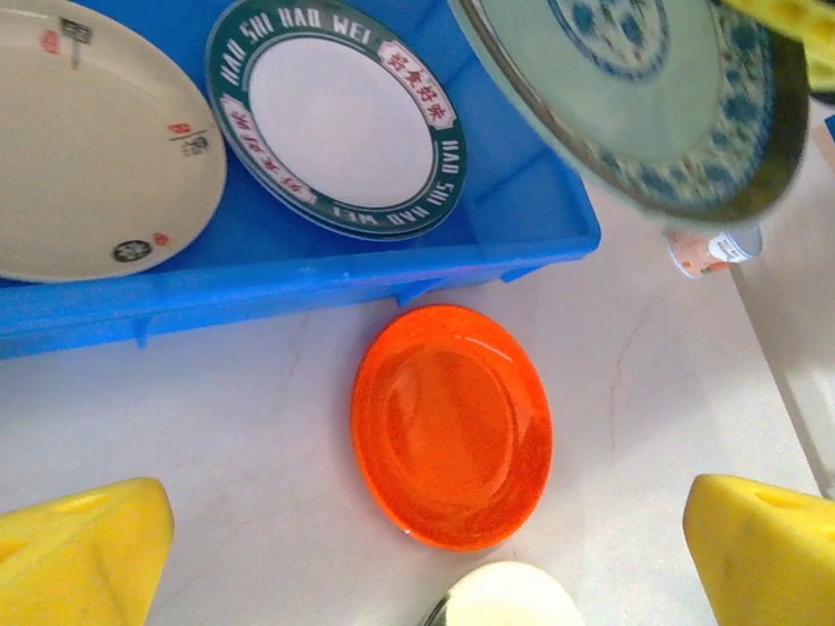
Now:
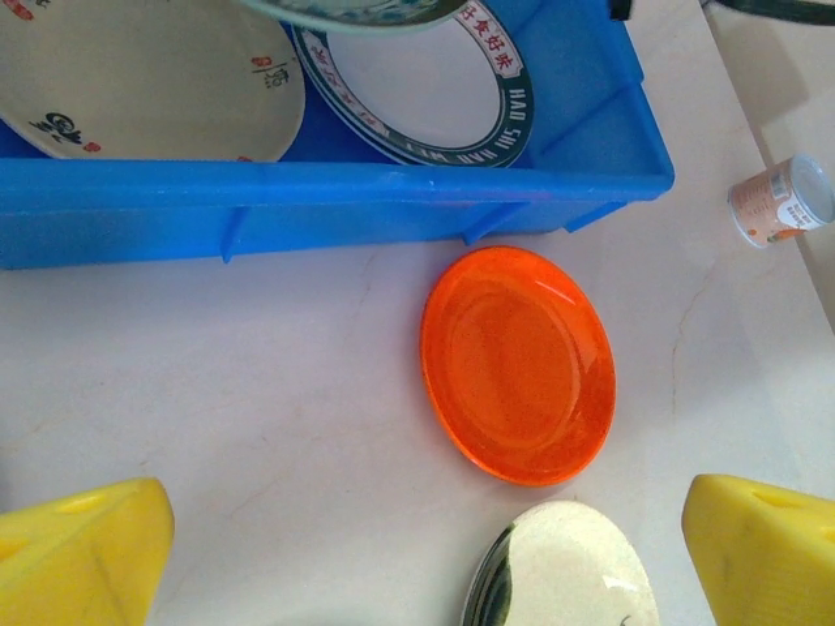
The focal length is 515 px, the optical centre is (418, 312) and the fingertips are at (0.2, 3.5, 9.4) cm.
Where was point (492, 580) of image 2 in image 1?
out of view
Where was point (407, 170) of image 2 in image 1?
[320, 264]
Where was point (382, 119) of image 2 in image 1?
[309, 183]
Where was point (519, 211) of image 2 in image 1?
[448, 279]
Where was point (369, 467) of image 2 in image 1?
[300, 547]
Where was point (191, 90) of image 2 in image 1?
[100, 165]
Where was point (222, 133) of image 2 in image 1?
[135, 212]
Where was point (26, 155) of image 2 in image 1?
out of view
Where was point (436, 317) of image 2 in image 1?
[368, 385]
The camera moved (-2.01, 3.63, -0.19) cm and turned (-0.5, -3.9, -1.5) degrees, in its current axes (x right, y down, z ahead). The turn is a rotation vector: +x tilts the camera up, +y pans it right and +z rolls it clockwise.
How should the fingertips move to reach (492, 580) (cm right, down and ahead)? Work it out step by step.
In image 1: out of view, so can't triangulate
Depth: about 27.3 cm
Right of the camera: about 4.0 cm
Down from the camera: about 14.4 cm
Offset = (right, down, depth) - fingertips = (4.0, 14.4, 27.3) - (0.2, 3.5, 9.4) = (3.8, 10.9, 17.9) cm
Between the fingers? no
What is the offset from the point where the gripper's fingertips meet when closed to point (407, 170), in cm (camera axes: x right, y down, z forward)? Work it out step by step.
In image 1: (320, 264)
Lens distortion: small
Corrected for the turn = (320, 264) rotated by (0.5, 3.9, 1.5) degrees = (357, 258)
Disparity in y = 258 - 170 = 88 px
Pixels from centre = 258 - 312 = -54 px
Depth = (focal length * move down - pixels from centre * move ahead) / disparity = (515 * 3.63 - (-54) * (-0.19)) / 88 = (1869.45 - 10.26) / 88 = 1859.19 / 88 = 21.1 cm
Right of the camera = (x - centre x) * depth / focal length = (407 - 418) * 21.1 / 515 = -0.5 cm
Down from the camera = (y - centre y) * depth / focal length = (170 - 312) * 21.1 / 515 = -5.8 cm
Offset = (right, down, depth) - fingertips = (-0.5, -5.8, 21.1) - (0.2, 3.5, 9.4) = (-0.7, -9.3, 11.7) cm
Between the fingers? no
